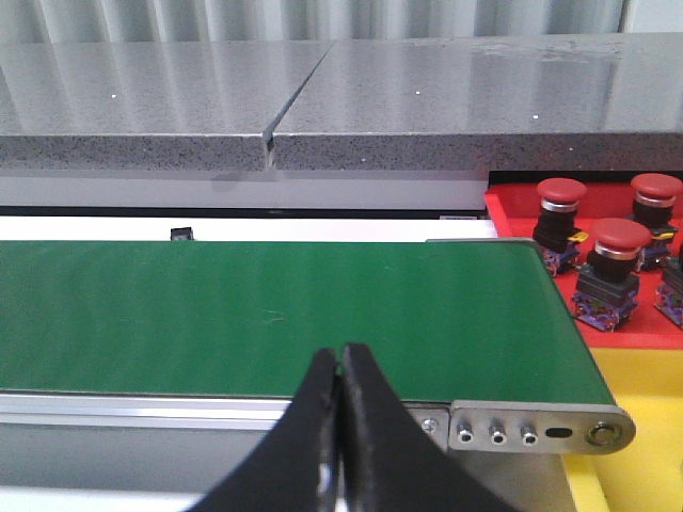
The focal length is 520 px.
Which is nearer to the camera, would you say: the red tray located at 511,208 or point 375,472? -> Point 375,472, it seems.
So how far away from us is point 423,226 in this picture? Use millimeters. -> Somewhere near 537 mm.
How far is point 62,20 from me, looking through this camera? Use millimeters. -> It's roughly 1082 mm from the lens.
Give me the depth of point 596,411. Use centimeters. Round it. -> That's 23 cm.
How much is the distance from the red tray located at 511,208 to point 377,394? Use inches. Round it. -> About 19 in, straight-line.
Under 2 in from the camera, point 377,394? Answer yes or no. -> no
